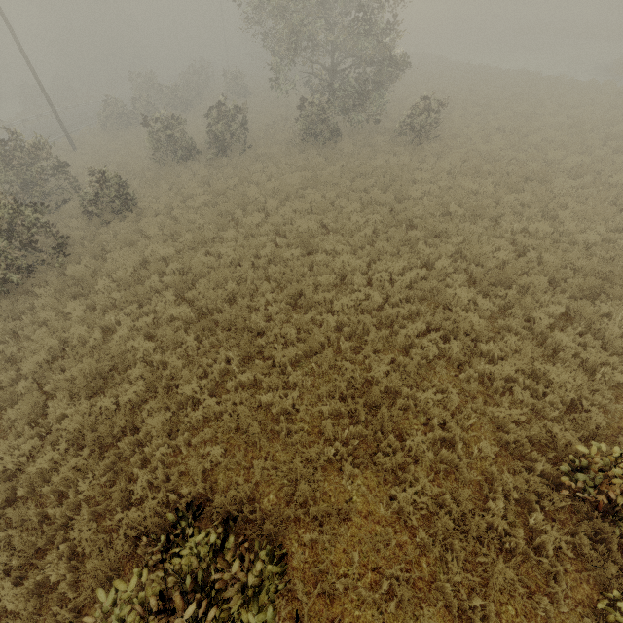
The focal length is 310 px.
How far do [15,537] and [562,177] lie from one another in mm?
19174

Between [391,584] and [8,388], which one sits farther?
[8,388]

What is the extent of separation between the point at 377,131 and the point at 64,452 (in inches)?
857

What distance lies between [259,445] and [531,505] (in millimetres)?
4775

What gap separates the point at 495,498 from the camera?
5.11 metres

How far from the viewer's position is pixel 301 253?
1083cm

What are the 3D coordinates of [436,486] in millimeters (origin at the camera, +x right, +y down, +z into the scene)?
(2025, 2829, 5043)

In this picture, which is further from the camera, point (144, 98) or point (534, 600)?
point (144, 98)

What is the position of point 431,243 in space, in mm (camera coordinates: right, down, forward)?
(4079, -2296, 10570)

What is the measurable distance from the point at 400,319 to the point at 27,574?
28.1ft

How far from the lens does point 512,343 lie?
6.97 m

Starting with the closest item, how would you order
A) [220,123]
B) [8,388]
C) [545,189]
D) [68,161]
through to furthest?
[8,388] → [545,189] → [220,123] → [68,161]

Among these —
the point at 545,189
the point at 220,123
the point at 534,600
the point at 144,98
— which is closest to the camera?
the point at 534,600

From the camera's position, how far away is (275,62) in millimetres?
18203

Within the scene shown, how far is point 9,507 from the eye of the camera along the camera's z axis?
5340 mm

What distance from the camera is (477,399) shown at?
6309 mm

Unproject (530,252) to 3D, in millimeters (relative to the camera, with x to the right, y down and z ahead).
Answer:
(6780, -1827, 9664)

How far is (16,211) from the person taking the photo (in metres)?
10.2

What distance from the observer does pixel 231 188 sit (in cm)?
1559

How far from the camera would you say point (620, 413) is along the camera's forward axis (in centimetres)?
606

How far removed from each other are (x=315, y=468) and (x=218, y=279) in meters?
6.27

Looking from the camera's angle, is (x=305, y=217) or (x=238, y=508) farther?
(x=305, y=217)
